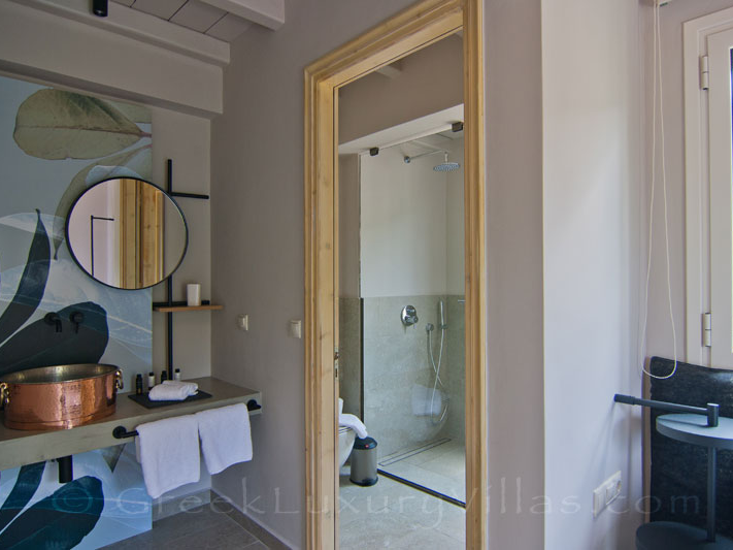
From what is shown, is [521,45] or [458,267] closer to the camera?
[521,45]

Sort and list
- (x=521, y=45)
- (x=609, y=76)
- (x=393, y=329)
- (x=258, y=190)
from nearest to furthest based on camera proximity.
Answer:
(x=521, y=45) → (x=609, y=76) → (x=258, y=190) → (x=393, y=329)

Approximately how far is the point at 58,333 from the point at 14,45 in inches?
52.1

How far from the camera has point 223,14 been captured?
7.81 feet

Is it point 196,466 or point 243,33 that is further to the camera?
point 243,33

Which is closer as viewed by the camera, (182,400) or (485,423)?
(485,423)

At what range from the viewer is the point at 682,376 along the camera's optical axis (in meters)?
1.74

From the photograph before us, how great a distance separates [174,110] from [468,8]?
1.93 m

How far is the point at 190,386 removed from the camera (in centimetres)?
231

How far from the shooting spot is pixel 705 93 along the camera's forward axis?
1.74 meters

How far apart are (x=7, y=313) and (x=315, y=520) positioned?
168cm

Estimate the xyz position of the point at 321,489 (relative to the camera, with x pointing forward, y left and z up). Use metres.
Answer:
(2.03, 0.20, -0.94)

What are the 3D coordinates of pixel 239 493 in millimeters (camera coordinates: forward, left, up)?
(2584, 701, -1210)

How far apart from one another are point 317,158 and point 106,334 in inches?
56.8

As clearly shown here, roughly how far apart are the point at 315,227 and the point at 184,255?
1.08 m

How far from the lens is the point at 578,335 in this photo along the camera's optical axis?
1.50m

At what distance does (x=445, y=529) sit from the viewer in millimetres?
2483

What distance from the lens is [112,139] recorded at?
8.06ft

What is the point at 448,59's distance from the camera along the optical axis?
7.95 ft

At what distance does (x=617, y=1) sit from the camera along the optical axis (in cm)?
176

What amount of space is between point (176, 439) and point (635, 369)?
1.95 m

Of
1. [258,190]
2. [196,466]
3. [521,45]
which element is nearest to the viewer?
[521,45]

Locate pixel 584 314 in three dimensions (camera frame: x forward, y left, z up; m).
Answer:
(1.53, -0.73, -0.13)
